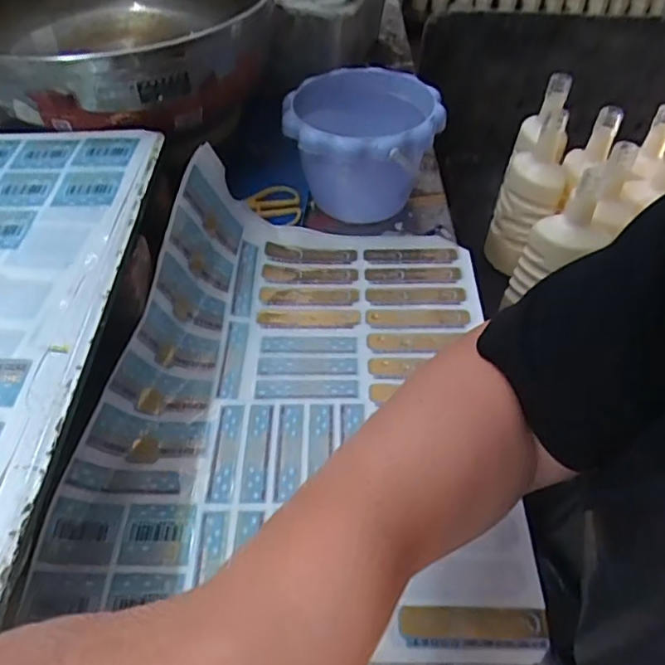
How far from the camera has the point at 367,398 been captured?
0.490 meters

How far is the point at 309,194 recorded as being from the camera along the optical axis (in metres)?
0.658

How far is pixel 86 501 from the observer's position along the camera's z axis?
0.419 meters

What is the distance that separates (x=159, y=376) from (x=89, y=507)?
11.4 centimetres

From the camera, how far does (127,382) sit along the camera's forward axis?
45.5 cm

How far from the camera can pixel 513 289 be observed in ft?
2.801

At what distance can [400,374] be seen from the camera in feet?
1.676

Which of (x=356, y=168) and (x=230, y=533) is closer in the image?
(x=230, y=533)

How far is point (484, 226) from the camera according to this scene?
111.4cm

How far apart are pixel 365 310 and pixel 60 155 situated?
28.8cm

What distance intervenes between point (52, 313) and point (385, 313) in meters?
0.284

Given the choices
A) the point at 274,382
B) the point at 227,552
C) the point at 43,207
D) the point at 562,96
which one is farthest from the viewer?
the point at 562,96

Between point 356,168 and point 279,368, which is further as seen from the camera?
point 356,168

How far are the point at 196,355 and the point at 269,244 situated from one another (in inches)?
5.98

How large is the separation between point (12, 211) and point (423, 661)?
0.419m

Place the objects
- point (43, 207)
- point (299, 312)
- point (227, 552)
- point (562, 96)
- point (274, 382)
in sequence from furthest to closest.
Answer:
point (562, 96) > point (299, 312) > point (274, 382) > point (43, 207) > point (227, 552)

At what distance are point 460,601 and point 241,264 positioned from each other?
1.151ft

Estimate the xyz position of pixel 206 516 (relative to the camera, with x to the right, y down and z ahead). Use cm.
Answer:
(-8.8, 12.9, 41.8)

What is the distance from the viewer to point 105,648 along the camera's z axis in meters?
0.162

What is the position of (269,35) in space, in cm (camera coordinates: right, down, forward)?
(-7.7, -36.5, 73.5)

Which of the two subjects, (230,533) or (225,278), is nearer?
(230,533)

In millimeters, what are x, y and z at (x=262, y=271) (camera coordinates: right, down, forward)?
(-68, -59, 584)

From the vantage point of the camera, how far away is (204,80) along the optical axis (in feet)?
1.692
